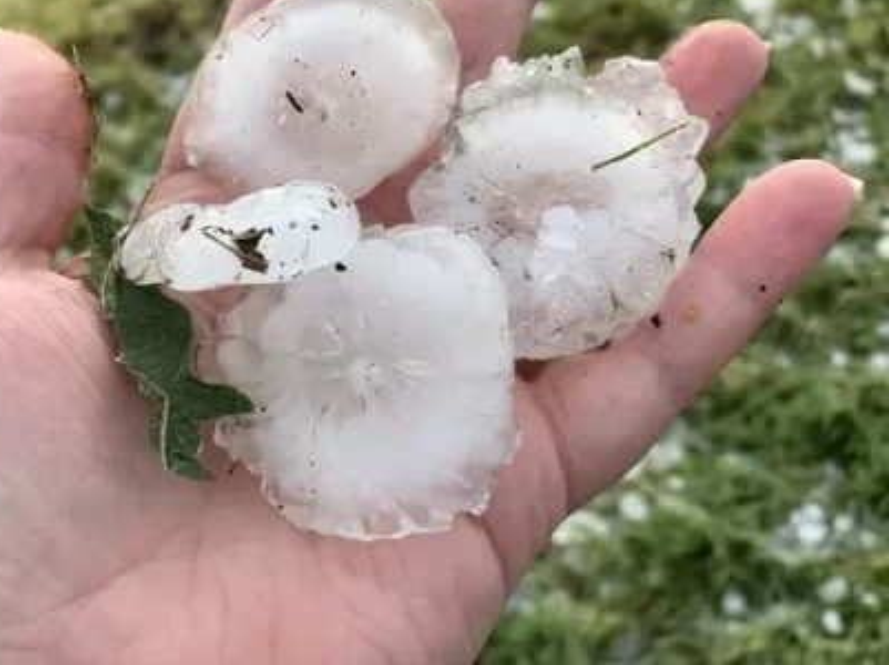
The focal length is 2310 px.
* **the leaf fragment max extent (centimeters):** 4.8
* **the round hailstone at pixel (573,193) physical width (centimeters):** 5.1
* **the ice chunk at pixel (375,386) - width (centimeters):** 5.0
